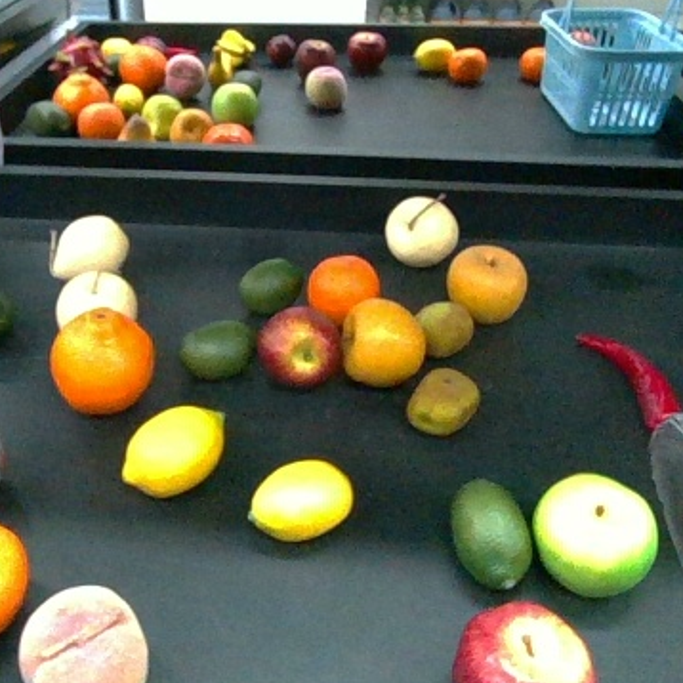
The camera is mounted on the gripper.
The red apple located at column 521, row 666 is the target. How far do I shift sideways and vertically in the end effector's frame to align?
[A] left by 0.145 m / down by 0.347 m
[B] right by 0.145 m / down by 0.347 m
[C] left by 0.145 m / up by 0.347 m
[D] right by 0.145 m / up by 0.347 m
B
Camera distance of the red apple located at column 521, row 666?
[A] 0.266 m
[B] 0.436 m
B
